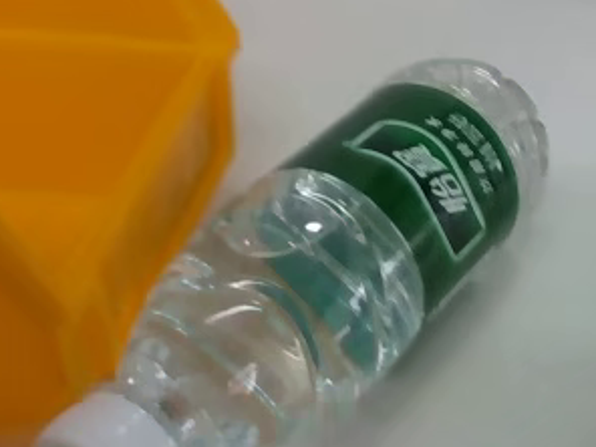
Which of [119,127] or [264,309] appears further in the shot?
[119,127]

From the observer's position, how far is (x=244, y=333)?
0.928 feet

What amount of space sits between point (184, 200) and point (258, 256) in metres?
0.062

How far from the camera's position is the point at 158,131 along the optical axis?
0.333 m

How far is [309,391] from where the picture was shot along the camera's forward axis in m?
0.294

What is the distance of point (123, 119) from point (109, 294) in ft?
0.348

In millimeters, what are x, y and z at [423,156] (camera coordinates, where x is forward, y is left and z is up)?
(325, -33, 18)

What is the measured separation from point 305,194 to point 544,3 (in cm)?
25.6

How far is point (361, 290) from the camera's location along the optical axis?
0.987 feet

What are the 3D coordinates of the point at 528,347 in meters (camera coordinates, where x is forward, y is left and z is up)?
(0.343, -0.065, -0.035)

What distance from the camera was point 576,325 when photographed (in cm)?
35.0

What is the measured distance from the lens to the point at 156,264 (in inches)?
12.83

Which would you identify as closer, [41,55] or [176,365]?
[176,365]

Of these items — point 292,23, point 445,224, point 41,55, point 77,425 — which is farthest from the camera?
point 292,23

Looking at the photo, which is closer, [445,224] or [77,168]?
[445,224]

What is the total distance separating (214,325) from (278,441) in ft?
0.117

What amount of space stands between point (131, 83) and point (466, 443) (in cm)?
15.1

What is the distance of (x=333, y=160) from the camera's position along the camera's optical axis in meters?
0.320

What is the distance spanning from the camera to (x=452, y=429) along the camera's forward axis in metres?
0.317

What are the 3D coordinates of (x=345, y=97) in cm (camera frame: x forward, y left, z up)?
(46.8, -1.8, 4.8)

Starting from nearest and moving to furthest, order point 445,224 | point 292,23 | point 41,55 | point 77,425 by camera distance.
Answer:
point 77,425
point 445,224
point 41,55
point 292,23

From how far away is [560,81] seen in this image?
1.539 ft

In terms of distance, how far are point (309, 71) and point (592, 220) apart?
5.61 inches
